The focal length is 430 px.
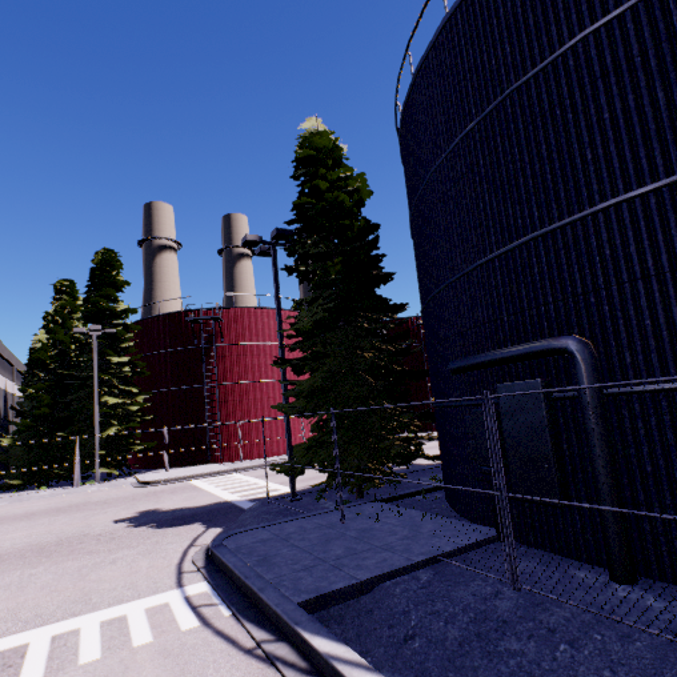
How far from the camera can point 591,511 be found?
731cm

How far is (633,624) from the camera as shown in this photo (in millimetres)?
5153

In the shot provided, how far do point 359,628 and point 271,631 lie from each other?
1353 millimetres

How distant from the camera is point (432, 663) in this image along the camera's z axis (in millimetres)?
5325

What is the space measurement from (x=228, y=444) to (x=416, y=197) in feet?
84.4

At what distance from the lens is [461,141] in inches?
400

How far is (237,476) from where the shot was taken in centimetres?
2465

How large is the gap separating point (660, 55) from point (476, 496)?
29.7 feet

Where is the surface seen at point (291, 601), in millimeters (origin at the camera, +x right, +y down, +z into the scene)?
(-750, 4188, 6632)

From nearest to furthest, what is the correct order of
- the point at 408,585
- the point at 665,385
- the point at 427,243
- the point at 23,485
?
the point at 665,385 → the point at 408,585 → the point at 427,243 → the point at 23,485

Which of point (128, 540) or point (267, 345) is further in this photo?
point (267, 345)

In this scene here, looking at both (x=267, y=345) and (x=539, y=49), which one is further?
(x=267, y=345)

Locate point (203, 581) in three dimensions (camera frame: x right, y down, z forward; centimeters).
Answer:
(-279, 503, 864)

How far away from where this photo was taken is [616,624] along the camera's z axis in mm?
5398

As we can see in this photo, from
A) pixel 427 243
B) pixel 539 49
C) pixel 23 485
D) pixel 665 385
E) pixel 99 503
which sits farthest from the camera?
pixel 23 485

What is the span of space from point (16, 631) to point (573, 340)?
35.3 feet

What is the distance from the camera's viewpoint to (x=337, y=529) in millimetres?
10533

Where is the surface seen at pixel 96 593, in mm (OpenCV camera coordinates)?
(-4944, 5234, 8565)

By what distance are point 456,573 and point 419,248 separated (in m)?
9.11

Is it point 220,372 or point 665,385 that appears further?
point 220,372

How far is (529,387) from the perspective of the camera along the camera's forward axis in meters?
8.09

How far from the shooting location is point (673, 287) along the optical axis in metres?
6.49

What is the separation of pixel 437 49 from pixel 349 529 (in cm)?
1226
